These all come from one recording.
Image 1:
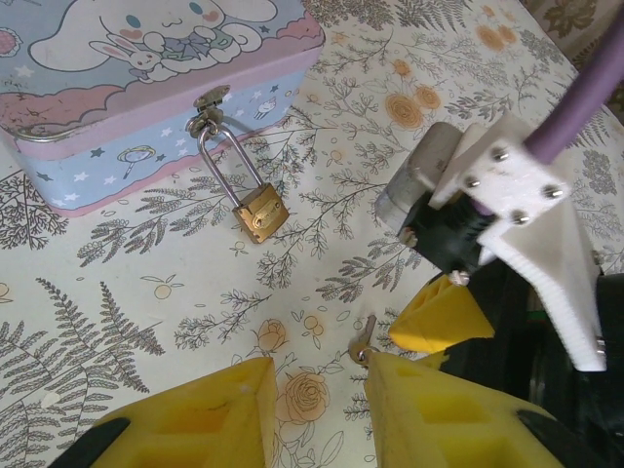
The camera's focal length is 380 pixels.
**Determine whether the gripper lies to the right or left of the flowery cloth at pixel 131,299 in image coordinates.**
Right.

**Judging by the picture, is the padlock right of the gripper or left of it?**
Left.

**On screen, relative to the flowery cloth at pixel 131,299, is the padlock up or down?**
Up.

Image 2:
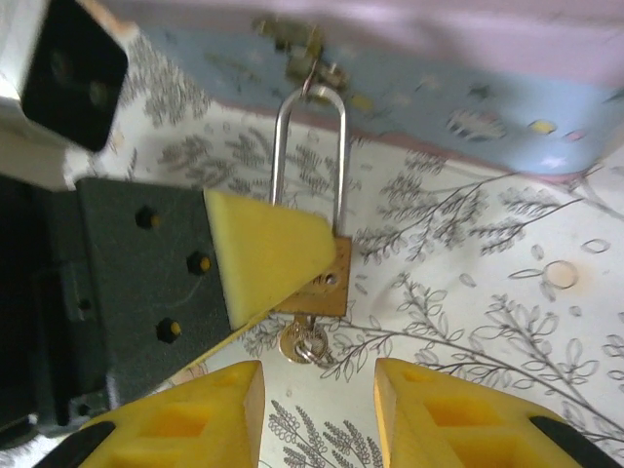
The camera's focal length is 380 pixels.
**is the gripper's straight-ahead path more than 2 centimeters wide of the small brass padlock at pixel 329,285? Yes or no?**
No.

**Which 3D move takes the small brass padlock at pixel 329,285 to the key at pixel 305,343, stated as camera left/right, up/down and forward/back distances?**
0.8 centimeters left; 2.4 centimeters down; 2.1 centimeters forward.

